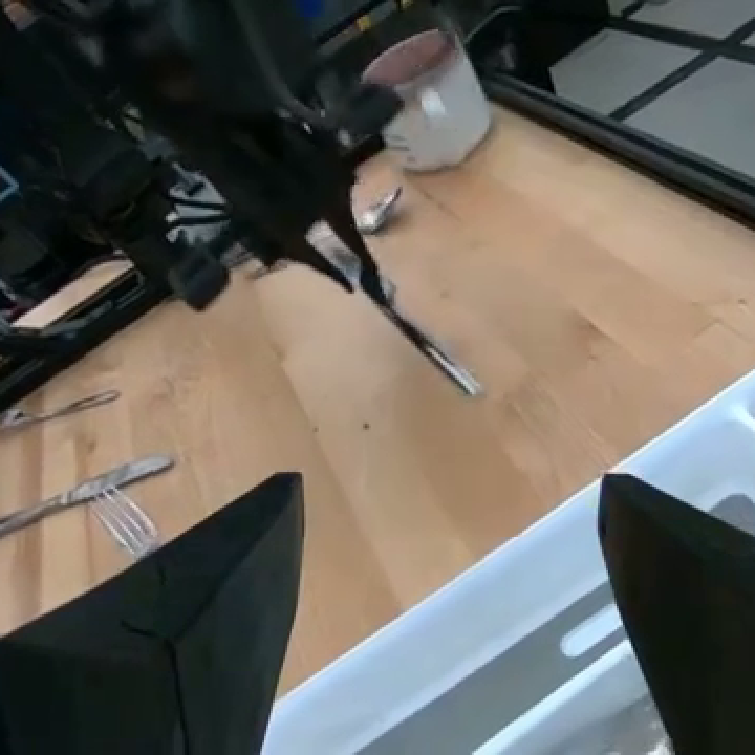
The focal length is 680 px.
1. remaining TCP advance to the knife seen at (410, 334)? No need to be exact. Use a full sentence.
Ignoring sideways offset, the knife seen at (410, 334) is ahead of the fingertips along the tool axis by 37 cm.
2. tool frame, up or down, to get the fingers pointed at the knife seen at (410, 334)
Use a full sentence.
To aim directly at the knife seen at (410, 334), the end effector must shift, in its own frame, down.
